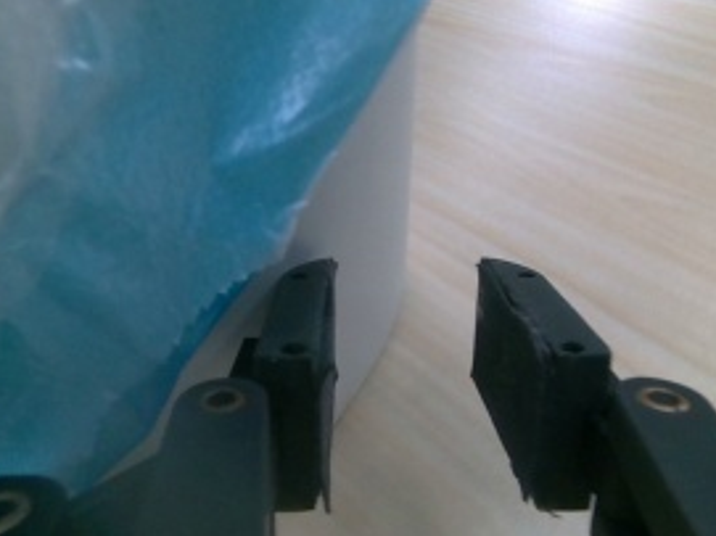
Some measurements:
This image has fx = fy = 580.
Query: how far away is the spot at (624,128) from the camera in this shot
[m]
Result: 0.247
Query: By what amount is the spot at (117,405) deeper than the spot at (6,516) in m?
Result: 0.024
Query: Depth estimate for the spot at (268,339), please. [m]
Result: 0.077
Query: Looking at this photo, would you say the spot at (667,194) is nearer to the camera than the spot at (254,495)? Write 1 for yes and 0 for no.
Result: 0
Query: What's the camera depth reading for the spot at (635,83) in m?
Result: 0.269
